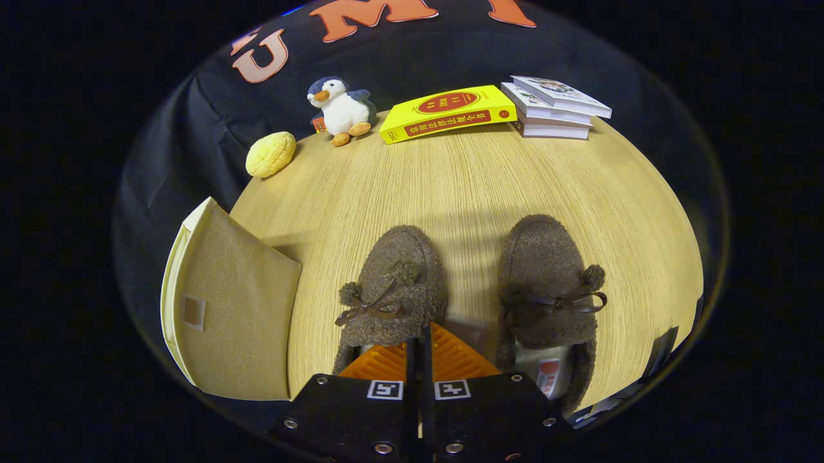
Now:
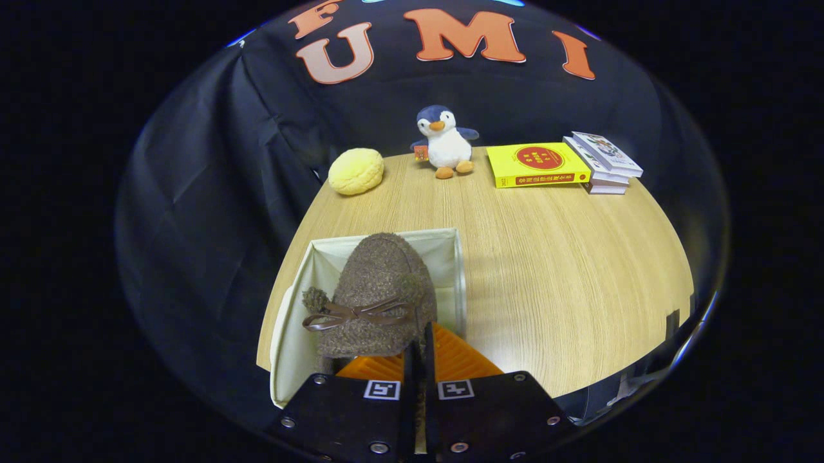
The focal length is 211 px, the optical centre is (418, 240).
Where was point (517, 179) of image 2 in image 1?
[407, 128]
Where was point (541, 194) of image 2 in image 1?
[443, 143]
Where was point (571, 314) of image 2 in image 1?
hidden
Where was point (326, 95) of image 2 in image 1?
[261, 91]
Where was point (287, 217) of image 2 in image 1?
hidden
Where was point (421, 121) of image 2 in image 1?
[308, 95]
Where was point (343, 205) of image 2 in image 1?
[263, 188]
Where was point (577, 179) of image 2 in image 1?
[496, 117]
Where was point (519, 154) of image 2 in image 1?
[423, 104]
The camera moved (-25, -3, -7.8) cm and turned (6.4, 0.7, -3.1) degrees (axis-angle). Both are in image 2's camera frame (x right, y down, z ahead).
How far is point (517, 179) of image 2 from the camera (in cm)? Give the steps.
Same point in image 1: (407, 128)
Lens distortion: too large to triangulate
Depth ≈ 44.3 cm
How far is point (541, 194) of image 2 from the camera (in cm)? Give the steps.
Same point in image 1: (443, 143)
Lens distortion: too large to triangulate
Depth ≈ 43.3 cm
